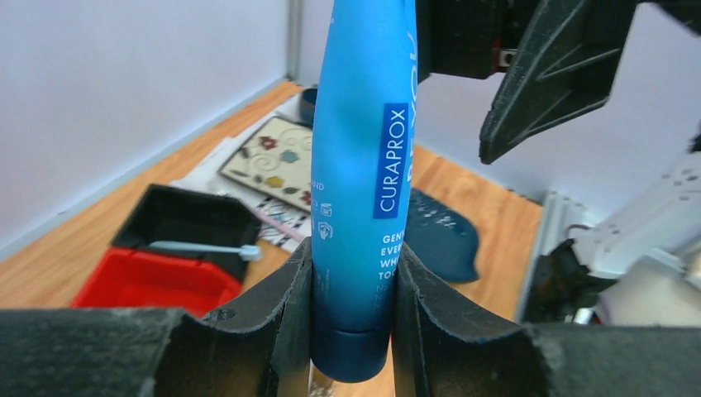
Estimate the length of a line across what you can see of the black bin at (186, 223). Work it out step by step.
Actual span ~ 18.0 cm
Opposite edges: (133, 211), (252, 243)
Span in the image = sqrt((252 - 133)**2 + (243 - 211)**2) = 123 px
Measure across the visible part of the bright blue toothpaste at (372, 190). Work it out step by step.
Actual span ~ 2.8 cm
Opposite edges: (312, 186), (409, 193)
Span in the image = sqrt((409 - 312)**2 + (193 - 186)**2) = 97 px
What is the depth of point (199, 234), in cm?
60.0
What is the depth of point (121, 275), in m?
0.501
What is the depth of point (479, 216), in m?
0.742
